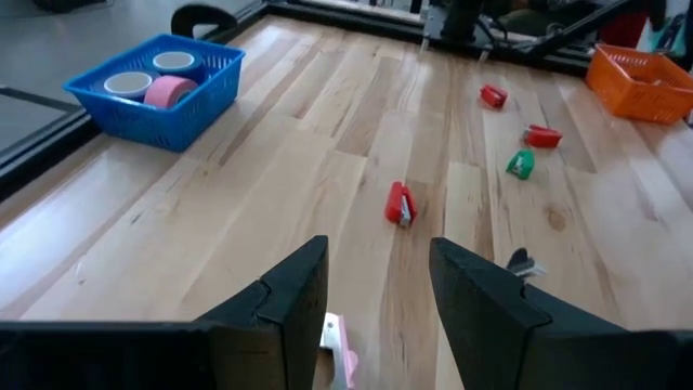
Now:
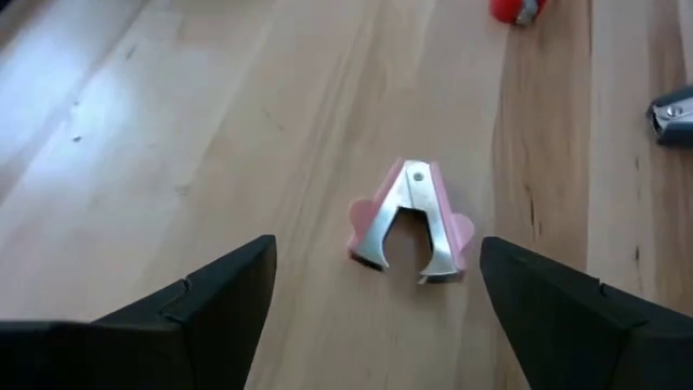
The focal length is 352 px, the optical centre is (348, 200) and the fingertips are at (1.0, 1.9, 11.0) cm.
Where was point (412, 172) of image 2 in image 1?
[327, 321]
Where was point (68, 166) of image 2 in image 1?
[70, 304]
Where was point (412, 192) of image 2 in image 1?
[325, 335]
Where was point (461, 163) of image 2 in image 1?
[360, 316]
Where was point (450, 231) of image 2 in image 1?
[346, 363]
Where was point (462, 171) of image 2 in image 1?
[360, 321]
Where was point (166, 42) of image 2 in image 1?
[163, 214]
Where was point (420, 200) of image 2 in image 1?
[330, 341]
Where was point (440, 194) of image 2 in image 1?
[342, 337]
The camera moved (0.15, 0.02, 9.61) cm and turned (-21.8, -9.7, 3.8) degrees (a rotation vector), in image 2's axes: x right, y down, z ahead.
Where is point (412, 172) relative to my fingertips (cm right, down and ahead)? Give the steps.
In image 1: (327, 321)
Lens distortion: small
Corrected for the turn = (327, 321) rotated by (21.8, 9.7, -3.8) degrees = (390, 182)
Disparity in x = 390 - 412 = -22 px
Pixels from centre = 390 - 348 = 42 px
Depth = (focal length × move right - pixels from centre × move ahead) / disparity = (352 × 0.15 - 42 × 9.61) / (-22) = (52.8 - 403.62) / (-22) = -350.82 / (-22) = 15.9 cm
Right of the camera = (x - centre x) × depth / focal length = (412 - 348) × 15.9 / 352 = 2.9 cm
Down from the camera = (y - centre y) × depth / focal length = (172 - 200) × 15.9 / 352 = -1.3 cm
Offset = (right, down, depth) - fingertips = (2.9, -1.3, 15.9) - (1.0, 1.9, 11.0) = (1.9, -3.2, 4.9) cm
Between the fingers? no
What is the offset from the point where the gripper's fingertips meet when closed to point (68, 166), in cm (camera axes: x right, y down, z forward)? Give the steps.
In image 1: (70, 304)
Lens distortion: small
Corrected for the turn = (70, 304) rotated by (21.8, 9.7, -3.8) degrees = (167, 177)
Disparity in x = 167 - 68 = 99 px
Pixels from centre = 167 - 348 = -181 px
Depth = (focal length × move right - pixels from centre × move ahead) / disparity = (352 × 0.15 - (-181) × 9.61) / 99 = (52.8 - (-1739.41)) / 99 = 1792.21 / 99 = 18.1 cm
Right of the camera ≈ -14.6 cm
Down from the camera ≈ -1.8 cm
Offset = (right, down, depth) - fingertips = (-14.6, -1.8, 18.1) - (1.0, 1.9, 11.0) = (-15.6, -3.7, 7.1) cm
Between the fingers? no
